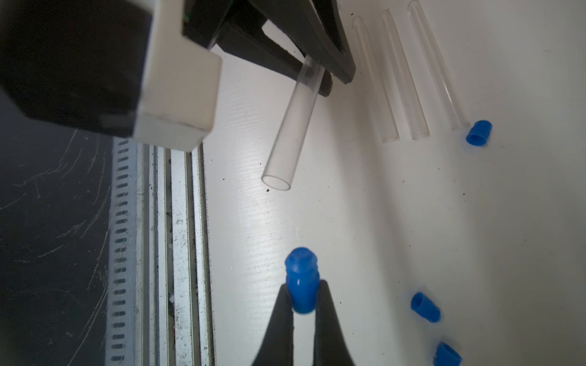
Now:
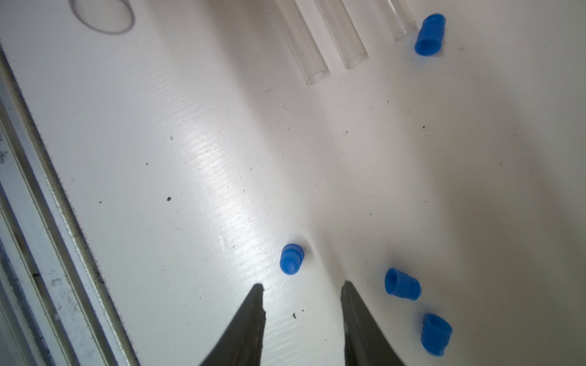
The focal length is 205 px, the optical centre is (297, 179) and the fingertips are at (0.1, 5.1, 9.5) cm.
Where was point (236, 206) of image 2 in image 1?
[311, 209]
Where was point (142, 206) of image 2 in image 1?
[249, 190]
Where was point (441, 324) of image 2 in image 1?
[453, 353]
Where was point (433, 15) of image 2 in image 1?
[483, 120]
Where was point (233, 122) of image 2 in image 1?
[324, 153]
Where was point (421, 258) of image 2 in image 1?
[446, 292]
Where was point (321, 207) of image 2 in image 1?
[373, 229]
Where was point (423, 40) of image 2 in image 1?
[473, 135]
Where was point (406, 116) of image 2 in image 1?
[450, 182]
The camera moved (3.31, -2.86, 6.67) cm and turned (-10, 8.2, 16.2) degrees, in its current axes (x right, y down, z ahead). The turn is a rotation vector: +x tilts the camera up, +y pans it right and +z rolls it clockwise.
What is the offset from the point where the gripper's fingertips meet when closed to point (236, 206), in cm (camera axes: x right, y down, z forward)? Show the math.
In image 1: (311, 209)
Lens distortion: small
With the camera's turn undone = (311, 209) rotated by (10, -8.2, -16.2) degrees = (285, 172)
Shift in x = 285 - 236 = 49 px
Pixels from centre = 285 - 297 = -12 px
Depth = (focal length · move right - pixels from centre · move ahead) / shift = (205 · 3.31 - (-12) · 6.67) / 49 = (678.55 - (-80.04)) / 49 = 758.59 / 49 = 15.5 cm
Right of the camera = (x - centre x) · depth / focal length = (236 - 297) · 15.5 / 205 = -4.6 cm
Down from the camera = (y - centre y) · depth / focal length = (206 - 179) · 15.5 / 205 = 2.0 cm
Offset = (right, down, depth) - fingertips = (-4.6, 2.0, 15.5) - (0.1, 5.1, 9.5) = (-4.7, -3.1, 6.0) cm
Between the fingers? no
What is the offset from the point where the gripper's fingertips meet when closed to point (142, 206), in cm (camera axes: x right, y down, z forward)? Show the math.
In image 1: (249, 190)
Lens distortion: small
With the camera's turn undone = (249, 190) rotated by (10, -8.2, -16.2) degrees = (217, 172)
Shift in x = 217 - 142 = 75 px
Pixels from centre = 217 - 297 = -80 px
Depth = (focal length · move right - pixels from centre · move ahead) / shift = (205 · 3.31 - (-80) · 6.67) / 75 = (678.55 - (-533.6)) / 75 = 1212.15 / 75 = 16.2 cm
Right of the camera = (x - centre x) · depth / focal length = (142 - 297) · 16.2 / 205 = -12.2 cm
Down from the camera = (y - centre y) · depth / focal length = (206 - 179) · 16.2 / 205 = 2.1 cm
Offset = (right, down, depth) - fingertips = (-12.2, 2.1, 16.2) - (0.1, 5.1, 9.5) = (-12.3, -3.0, 6.7) cm
Between the fingers? no
